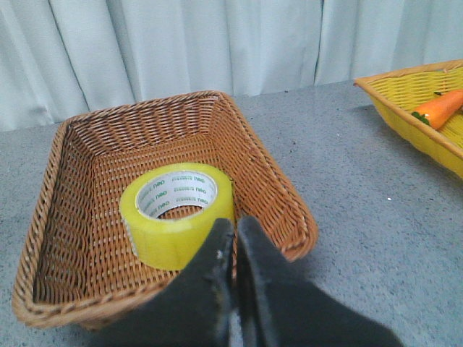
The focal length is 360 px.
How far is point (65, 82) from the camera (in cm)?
59.8
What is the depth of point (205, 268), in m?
0.078
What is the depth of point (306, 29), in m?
0.619
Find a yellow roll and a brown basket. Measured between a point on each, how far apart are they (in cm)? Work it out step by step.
Yellow roll: pixel (164, 243), depth ≈ 30.9 cm
Brown basket: pixel (81, 276), depth ≈ 33.7 cm
Gap across the image ≈ 9.1 cm
Depth gap = 33.7 − 30.9 = 2.8 cm
Straight-line distance = √(gap across the image² + depth gap²) = √(9.1² + 2.8²) = 9.5 cm
